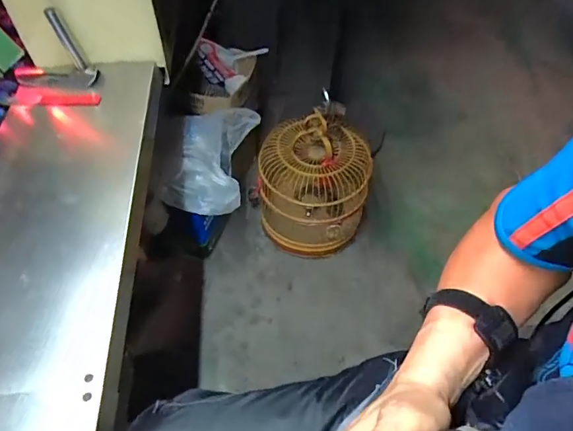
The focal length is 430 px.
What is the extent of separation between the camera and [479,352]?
13.14 inches

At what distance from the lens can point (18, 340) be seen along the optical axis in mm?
504

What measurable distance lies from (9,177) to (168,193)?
0.424 meters

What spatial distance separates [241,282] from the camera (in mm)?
1429

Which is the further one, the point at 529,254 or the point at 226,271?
the point at 226,271

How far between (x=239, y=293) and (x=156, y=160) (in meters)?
0.557

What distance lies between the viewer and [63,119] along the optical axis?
3.101 feet

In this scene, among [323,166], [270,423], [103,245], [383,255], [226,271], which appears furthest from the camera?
[383,255]

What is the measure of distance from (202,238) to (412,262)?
822mm

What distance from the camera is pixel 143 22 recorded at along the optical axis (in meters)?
0.769

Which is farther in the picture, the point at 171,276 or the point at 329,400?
the point at 171,276

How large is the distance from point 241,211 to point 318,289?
36.8 cm

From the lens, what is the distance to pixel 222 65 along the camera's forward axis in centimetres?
151.3

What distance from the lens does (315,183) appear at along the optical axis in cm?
140.7

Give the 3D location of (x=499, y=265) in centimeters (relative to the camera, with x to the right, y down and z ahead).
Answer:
(17.9, 4.2, 36.2)

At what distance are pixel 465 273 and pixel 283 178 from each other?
1.040 metres

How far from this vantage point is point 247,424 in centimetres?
41.4

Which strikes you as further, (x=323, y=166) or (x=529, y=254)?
(x=323, y=166)

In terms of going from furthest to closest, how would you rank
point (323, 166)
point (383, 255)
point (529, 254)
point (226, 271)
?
point (383, 255) > point (226, 271) > point (323, 166) > point (529, 254)

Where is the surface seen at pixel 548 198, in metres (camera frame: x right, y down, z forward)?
(0.178, -0.011, 0.291)

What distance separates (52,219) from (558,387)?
0.612 metres

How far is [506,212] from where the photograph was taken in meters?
0.347

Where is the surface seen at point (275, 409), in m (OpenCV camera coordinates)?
(-0.011, 0.194, 0.431)
